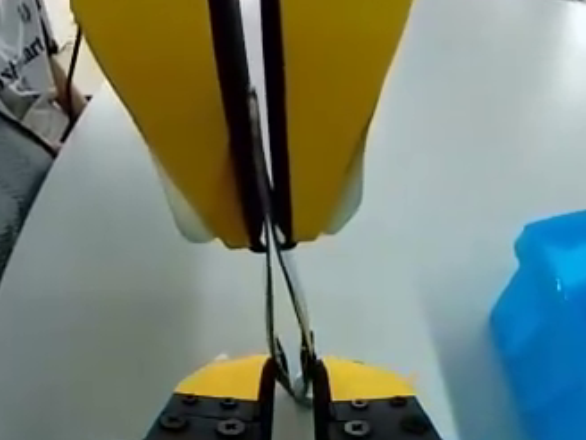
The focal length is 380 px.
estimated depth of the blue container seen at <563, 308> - 94mm
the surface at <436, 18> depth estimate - 428mm
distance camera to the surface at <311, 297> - 164mm
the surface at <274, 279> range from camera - 172mm
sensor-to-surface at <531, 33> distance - 411mm
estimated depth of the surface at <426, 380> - 134mm
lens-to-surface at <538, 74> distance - 313mm
